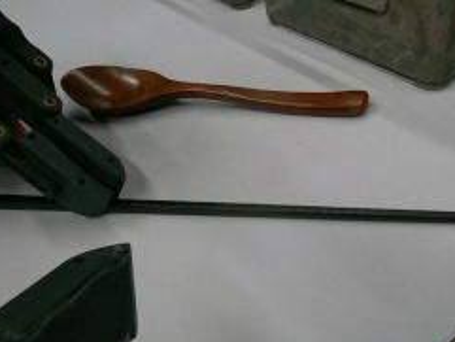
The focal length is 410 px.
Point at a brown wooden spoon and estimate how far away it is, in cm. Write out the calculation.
Pixel: (114, 89)
Edge pixels: (65, 90), (365, 90)
Apparent span = 365 - 65 = 300 px
Actual span ≈ 17.3 cm
Distance from the camera = focal length * actual span / apparent span = 410 * 17.3 / 300 = 23.6 cm
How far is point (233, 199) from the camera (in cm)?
18.5
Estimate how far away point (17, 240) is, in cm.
19.0
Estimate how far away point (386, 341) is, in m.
0.133
